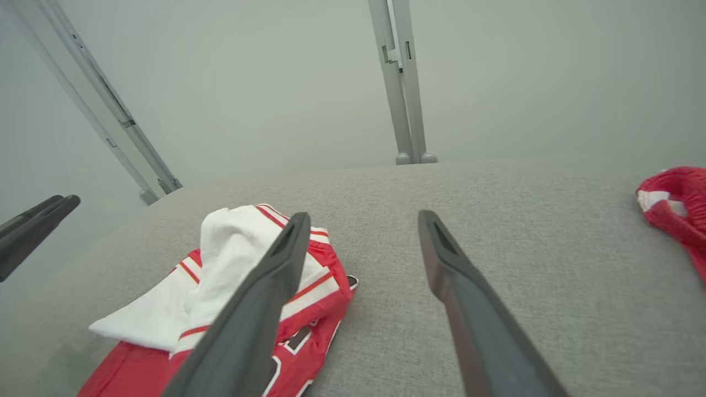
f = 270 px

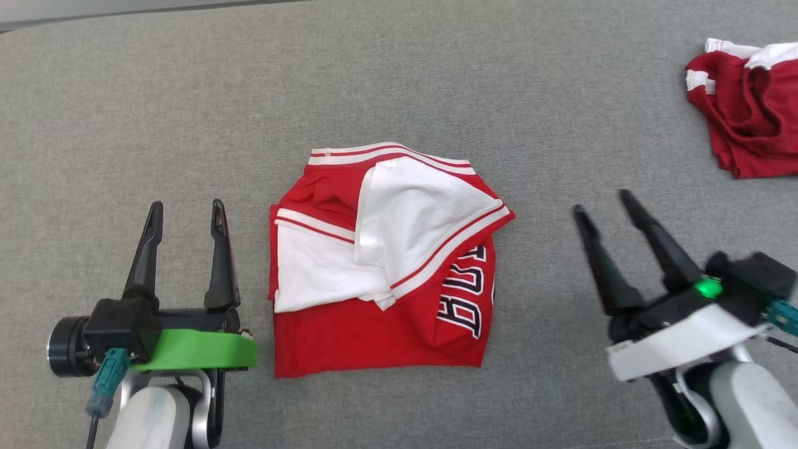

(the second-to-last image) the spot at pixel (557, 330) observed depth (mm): 174
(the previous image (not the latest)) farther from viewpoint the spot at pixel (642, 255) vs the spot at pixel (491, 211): spot at pixel (491, 211)
